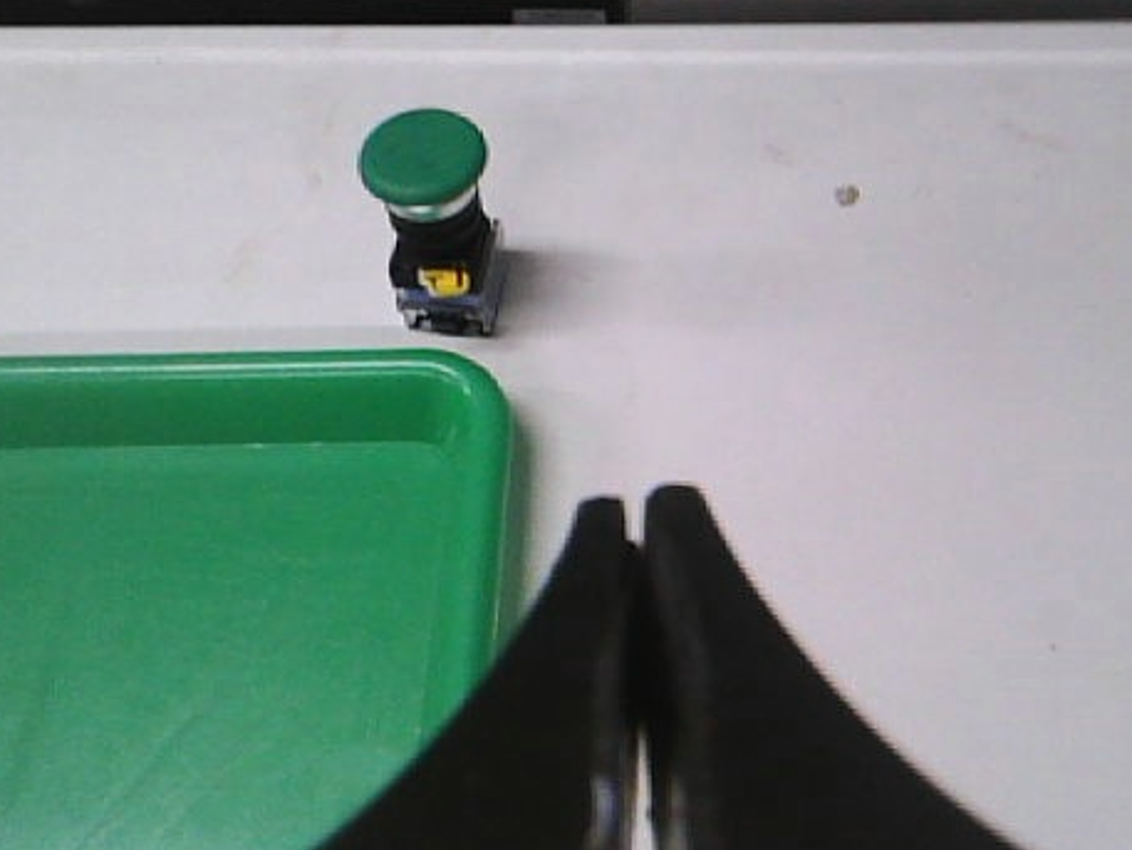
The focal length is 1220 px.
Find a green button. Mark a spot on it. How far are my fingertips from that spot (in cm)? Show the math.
Where the fingertips would meet: at (662, 589), depth: about 11.7 cm
Green button: at (422, 157), depth: about 35.7 cm
Forward = object depth - fingertip depth = 35.7 - 11.7 = 24.0 cm
Right of the fingertips: about -6.4 cm
Down from the fingertips: about -6.0 cm
Total distance = sqrt(forward^2 + right^2 + down^2) = sqrt(24.0^2 + (-6.4)^2 + (-6.0)^2) = 25.6 cm
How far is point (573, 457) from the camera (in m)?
0.380
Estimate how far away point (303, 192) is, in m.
0.447
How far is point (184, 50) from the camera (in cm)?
49.6
